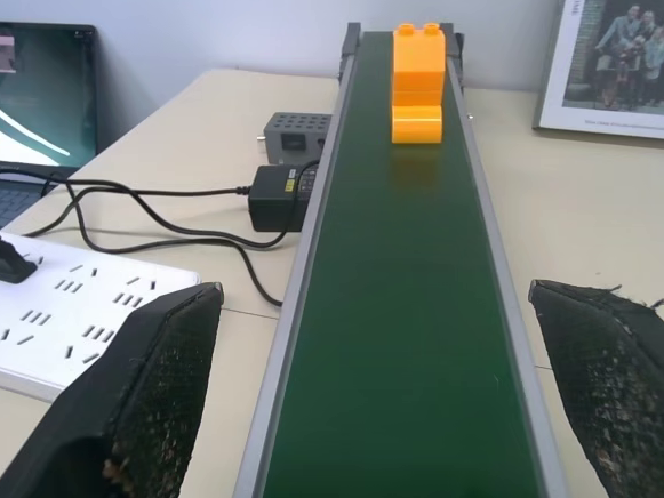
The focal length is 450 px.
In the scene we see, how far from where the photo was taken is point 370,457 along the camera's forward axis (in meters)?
0.14

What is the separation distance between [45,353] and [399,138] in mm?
240

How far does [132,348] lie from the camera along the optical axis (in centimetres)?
6.9

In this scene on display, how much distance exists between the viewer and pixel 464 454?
0.462 ft

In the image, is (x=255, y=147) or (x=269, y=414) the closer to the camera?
(x=269, y=414)

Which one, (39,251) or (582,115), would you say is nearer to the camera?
(39,251)

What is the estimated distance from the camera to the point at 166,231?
0.36m

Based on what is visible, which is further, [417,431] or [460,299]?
[460,299]

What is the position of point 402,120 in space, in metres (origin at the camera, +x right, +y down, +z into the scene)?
(0.045, -0.081, 0.286)

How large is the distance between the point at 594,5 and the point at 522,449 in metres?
0.45

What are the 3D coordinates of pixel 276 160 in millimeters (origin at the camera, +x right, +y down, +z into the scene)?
(-53, -85, 434)

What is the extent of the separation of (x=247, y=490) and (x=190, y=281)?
16.3 cm

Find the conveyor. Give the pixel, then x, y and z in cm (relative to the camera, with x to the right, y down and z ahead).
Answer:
[414,323], at (3.3, 3.0, 18.2)

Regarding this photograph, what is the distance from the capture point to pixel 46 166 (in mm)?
772

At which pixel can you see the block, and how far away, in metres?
(418, 82), 0.279 metres

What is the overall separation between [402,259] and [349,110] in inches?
6.78

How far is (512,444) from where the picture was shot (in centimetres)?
14.2

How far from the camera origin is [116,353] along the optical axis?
0.07m

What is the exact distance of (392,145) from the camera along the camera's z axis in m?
0.29
